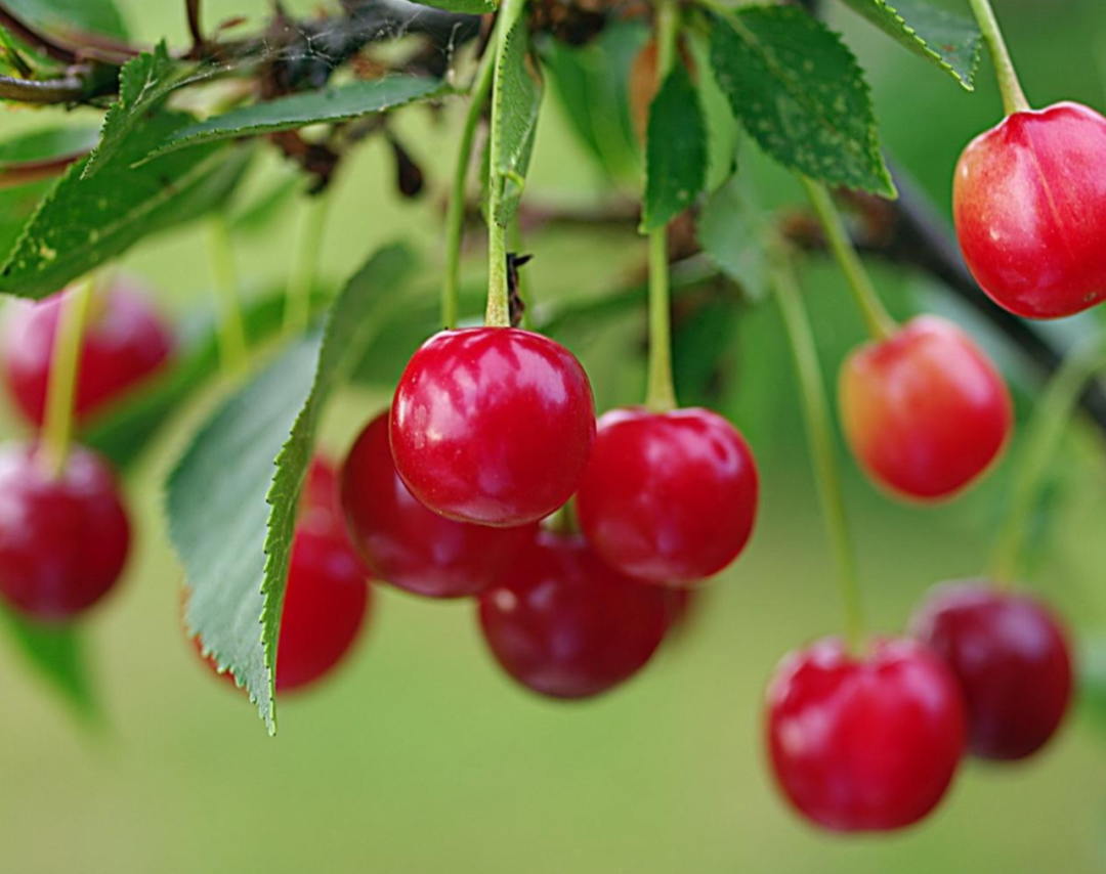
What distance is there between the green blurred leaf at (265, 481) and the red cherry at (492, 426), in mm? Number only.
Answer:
49
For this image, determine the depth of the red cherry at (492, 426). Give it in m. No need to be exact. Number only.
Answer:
0.17
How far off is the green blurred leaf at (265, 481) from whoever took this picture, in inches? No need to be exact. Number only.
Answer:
8
